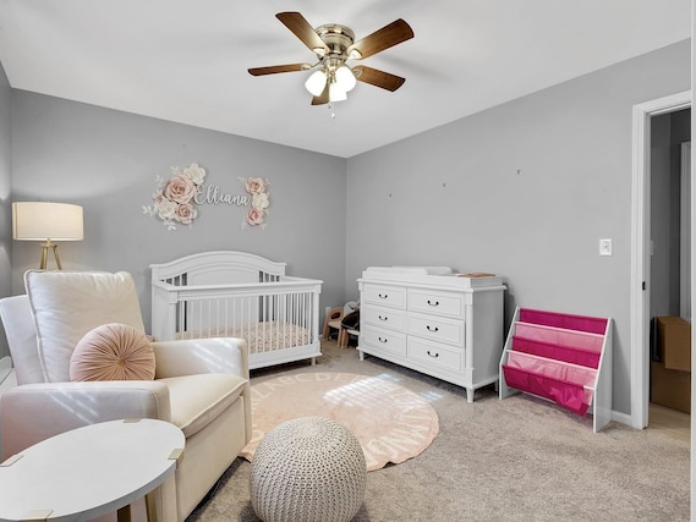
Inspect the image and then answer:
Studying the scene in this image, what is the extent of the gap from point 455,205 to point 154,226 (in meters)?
2.79

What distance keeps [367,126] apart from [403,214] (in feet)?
3.21

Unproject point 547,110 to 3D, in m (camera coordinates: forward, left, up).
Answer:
(2.79, -1.47, 1.11)

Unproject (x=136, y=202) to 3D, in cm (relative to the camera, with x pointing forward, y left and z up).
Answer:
(330, 192, 53)

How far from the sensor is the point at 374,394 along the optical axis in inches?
111

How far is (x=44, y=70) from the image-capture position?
248 centimetres

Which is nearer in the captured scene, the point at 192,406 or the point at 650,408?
the point at 192,406

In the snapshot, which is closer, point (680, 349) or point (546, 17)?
point (546, 17)

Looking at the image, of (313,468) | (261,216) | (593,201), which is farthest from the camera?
(261,216)

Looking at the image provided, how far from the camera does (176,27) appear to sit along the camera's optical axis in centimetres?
201

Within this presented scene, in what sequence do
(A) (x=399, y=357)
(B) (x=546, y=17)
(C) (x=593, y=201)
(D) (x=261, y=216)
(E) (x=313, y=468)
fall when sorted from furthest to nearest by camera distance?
(D) (x=261, y=216) > (A) (x=399, y=357) > (C) (x=593, y=201) > (B) (x=546, y=17) > (E) (x=313, y=468)

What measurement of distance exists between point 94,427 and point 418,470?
1455mm

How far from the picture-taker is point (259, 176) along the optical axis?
402cm

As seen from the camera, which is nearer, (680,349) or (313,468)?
(313,468)

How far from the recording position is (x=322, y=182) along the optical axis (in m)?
4.53

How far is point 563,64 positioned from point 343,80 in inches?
58.2

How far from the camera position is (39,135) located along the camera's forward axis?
286cm

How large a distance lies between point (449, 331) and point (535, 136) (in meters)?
1.62

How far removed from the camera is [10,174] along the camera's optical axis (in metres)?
2.72

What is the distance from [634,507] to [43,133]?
4.37m

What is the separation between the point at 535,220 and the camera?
2.87 meters

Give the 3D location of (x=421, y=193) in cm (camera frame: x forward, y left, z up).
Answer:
(377, -74, 68)

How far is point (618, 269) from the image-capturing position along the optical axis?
246 centimetres
